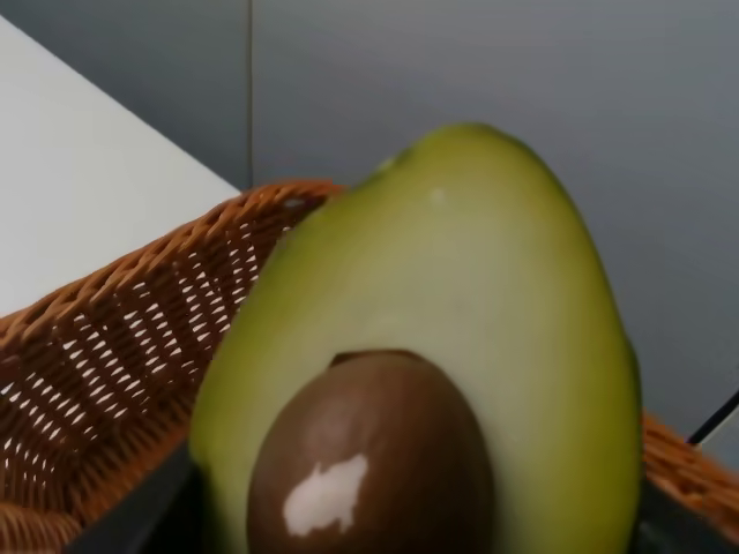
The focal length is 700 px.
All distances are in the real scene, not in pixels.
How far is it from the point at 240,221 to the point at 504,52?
187 mm

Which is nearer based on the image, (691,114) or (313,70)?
(691,114)

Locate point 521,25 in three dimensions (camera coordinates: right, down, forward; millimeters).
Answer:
(78, -132, 369)

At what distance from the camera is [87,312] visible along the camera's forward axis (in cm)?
24.6

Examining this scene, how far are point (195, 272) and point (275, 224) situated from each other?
0.04m

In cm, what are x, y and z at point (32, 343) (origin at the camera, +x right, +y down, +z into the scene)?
(-11.1, 2.1, 23.3)

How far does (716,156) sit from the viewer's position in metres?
0.33

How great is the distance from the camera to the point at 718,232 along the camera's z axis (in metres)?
0.34

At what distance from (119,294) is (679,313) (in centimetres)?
28.4

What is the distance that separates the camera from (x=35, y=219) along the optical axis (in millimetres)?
340

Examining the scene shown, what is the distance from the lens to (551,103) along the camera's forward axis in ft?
1.23

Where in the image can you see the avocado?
[463,300]

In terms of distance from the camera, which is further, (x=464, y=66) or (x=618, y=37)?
(x=464, y=66)

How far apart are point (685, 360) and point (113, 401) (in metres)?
0.30

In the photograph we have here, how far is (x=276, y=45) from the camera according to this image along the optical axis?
0.50 m

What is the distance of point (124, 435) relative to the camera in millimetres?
272

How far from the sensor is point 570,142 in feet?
1.24

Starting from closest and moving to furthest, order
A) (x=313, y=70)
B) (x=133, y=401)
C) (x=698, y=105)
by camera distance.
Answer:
1. (x=133, y=401)
2. (x=698, y=105)
3. (x=313, y=70)
